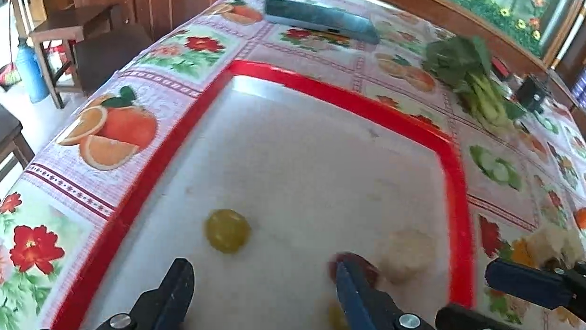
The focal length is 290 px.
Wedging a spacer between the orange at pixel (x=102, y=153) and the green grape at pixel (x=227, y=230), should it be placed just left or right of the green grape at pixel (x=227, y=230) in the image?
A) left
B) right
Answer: A
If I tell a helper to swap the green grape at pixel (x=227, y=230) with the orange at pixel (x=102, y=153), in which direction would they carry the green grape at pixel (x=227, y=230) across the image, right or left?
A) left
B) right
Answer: A
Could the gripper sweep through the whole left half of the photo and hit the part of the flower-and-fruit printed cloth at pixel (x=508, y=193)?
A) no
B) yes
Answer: A
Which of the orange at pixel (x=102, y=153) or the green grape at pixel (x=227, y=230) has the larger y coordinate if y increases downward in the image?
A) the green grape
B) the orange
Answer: A
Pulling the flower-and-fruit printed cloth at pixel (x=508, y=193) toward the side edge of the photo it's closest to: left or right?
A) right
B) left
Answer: A
